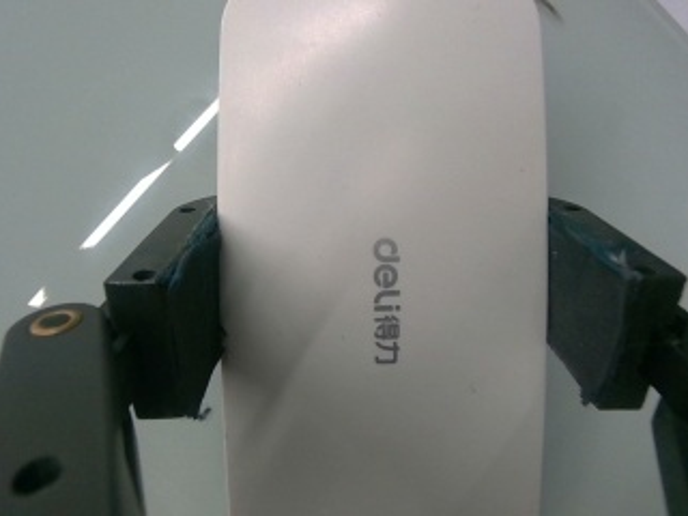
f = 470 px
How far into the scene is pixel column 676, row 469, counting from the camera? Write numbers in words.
Seven centimetres

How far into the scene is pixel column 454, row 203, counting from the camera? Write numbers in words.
Ten centimetres

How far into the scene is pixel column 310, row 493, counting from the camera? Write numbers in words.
Ten centimetres

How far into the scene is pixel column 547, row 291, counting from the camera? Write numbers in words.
Ten centimetres

